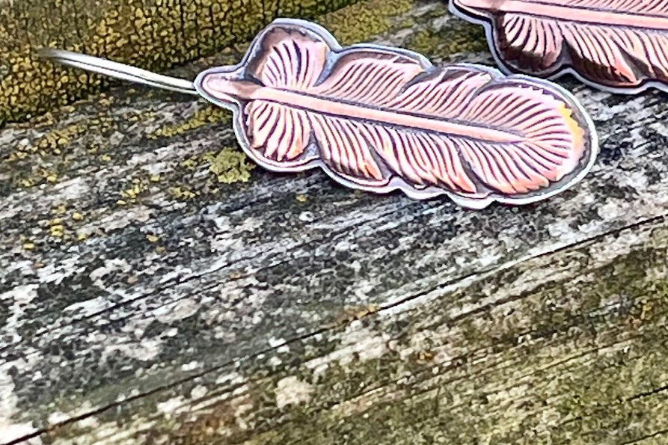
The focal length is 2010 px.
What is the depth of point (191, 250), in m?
0.15
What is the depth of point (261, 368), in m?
0.14
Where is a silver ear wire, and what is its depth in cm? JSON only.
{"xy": [118, 69], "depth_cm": 16.9}
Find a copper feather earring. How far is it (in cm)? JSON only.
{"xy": [386, 115], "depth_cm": 16.4}
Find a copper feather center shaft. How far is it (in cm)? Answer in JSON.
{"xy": [604, 17], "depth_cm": 17.1}
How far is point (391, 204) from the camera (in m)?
0.16
